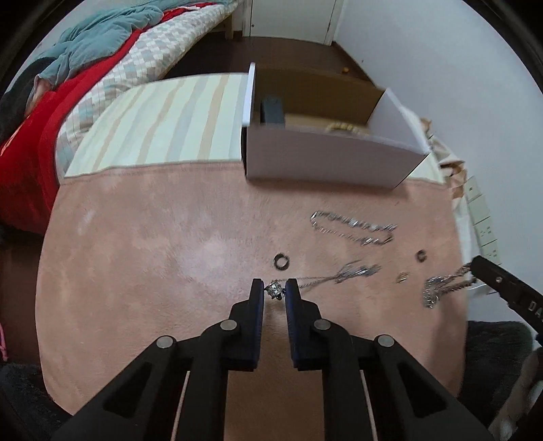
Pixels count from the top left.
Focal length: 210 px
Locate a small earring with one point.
[402, 277]

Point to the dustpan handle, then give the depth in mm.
not visible

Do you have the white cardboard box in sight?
yes

